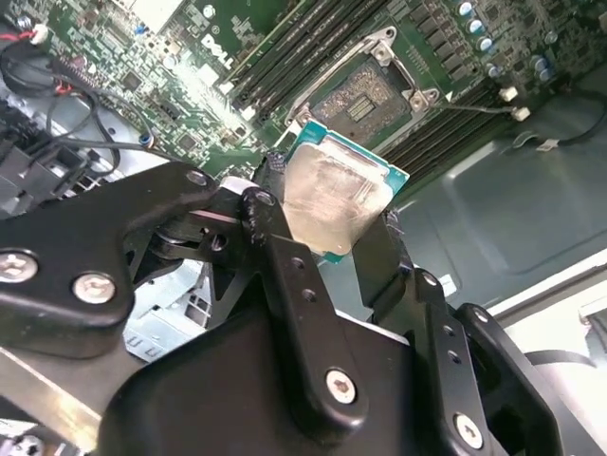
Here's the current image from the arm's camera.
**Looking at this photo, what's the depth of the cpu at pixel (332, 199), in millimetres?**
145

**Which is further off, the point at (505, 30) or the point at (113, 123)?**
point at (113, 123)

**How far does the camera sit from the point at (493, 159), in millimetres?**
294

